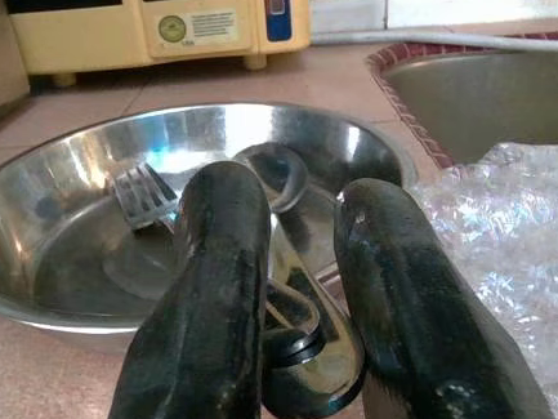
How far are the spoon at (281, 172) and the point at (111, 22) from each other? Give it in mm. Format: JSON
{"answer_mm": 204}
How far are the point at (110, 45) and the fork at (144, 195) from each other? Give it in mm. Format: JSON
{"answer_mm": 187}
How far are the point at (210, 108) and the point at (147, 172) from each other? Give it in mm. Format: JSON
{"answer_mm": 46}
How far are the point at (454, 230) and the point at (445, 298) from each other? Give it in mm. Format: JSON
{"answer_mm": 80}
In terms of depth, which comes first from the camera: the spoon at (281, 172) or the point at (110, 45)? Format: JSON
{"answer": "spoon at (281, 172)"}
